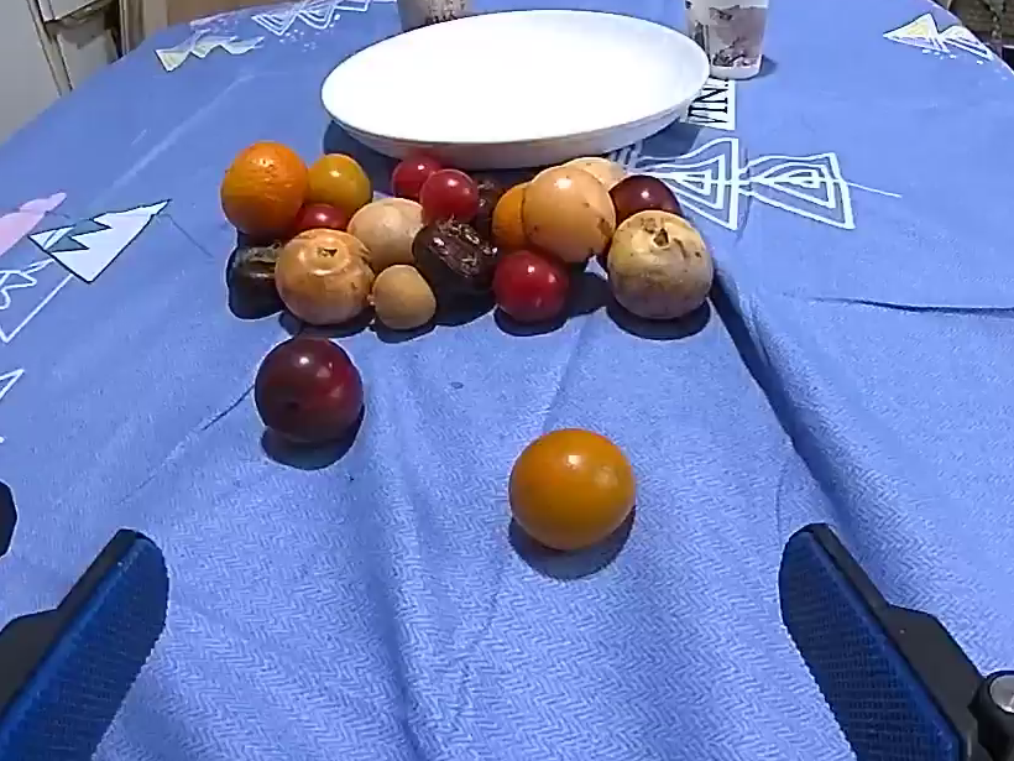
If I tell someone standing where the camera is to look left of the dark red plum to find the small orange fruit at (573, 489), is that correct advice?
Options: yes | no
no
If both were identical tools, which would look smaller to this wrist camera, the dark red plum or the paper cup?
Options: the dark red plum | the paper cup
the paper cup
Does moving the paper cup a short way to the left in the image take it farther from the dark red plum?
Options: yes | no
no
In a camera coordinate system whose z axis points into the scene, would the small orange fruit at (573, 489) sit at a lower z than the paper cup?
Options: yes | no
yes
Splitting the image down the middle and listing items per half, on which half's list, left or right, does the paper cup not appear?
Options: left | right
left
